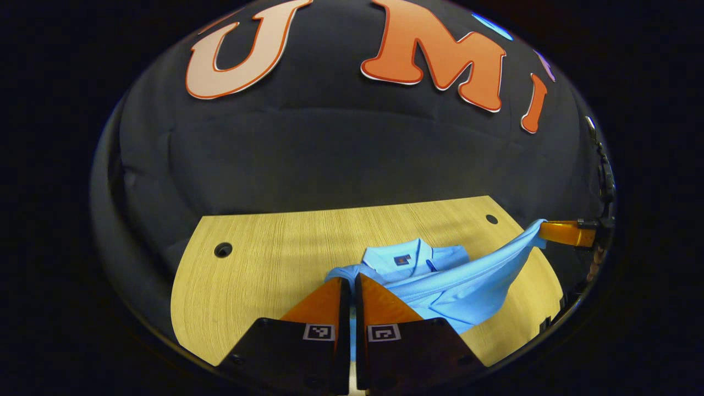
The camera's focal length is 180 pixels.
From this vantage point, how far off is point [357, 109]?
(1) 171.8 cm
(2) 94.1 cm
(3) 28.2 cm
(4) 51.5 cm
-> (3)
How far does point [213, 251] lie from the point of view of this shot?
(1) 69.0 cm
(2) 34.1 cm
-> (2)
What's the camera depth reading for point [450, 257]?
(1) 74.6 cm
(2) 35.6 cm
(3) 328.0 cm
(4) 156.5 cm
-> (2)
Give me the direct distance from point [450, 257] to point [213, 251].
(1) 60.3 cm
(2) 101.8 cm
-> (1)
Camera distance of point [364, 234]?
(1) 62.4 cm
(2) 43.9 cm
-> (2)
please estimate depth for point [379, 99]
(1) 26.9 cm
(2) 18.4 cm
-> (1)
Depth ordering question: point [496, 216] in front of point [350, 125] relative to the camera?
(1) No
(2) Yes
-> (1)
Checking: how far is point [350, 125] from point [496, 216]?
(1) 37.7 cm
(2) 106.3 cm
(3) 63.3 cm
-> (3)
